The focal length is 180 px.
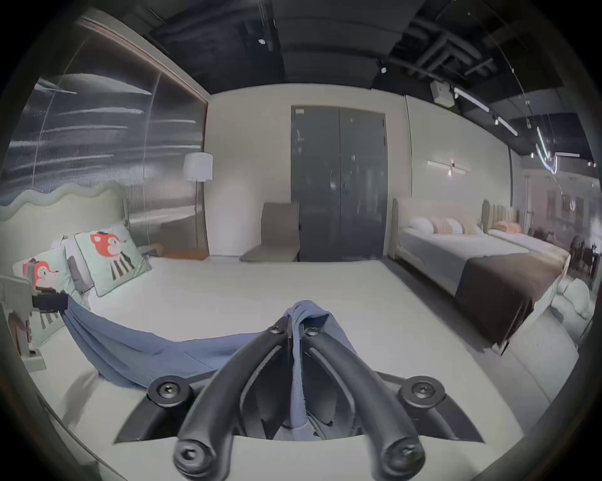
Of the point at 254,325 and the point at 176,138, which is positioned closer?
the point at 254,325

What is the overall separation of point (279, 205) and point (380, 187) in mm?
1640

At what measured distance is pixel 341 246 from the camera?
2.667 m

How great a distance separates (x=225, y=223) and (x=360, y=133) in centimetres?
242.6

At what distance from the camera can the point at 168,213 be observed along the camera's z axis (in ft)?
5.651

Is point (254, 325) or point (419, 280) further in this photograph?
point (419, 280)

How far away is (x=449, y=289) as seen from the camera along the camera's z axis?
1.220 meters

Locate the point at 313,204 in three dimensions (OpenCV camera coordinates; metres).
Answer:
(0.176, -0.536, 2.504)

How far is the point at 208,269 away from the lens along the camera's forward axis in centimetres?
92.7

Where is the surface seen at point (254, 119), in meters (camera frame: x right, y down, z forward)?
(-0.696, -1.819, 2.203)

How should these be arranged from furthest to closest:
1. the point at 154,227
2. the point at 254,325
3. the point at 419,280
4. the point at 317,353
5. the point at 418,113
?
1. the point at 418,113
2. the point at 419,280
3. the point at 154,227
4. the point at 254,325
5. the point at 317,353

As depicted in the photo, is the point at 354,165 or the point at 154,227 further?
the point at 354,165

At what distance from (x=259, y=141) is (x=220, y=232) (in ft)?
4.852

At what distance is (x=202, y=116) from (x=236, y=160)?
40.88 inches

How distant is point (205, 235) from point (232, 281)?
2151 mm

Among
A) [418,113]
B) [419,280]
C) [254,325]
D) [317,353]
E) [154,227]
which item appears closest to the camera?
[317,353]

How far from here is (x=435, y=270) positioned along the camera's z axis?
1489 mm

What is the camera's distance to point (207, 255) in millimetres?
1595

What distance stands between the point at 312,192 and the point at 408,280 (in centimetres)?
173.3

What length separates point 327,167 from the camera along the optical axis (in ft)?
7.804

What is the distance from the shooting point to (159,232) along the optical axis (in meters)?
1.583

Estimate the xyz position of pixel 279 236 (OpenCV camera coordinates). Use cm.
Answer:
(-20.4, -4.4, 168.0)

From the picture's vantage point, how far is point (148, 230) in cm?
140.5
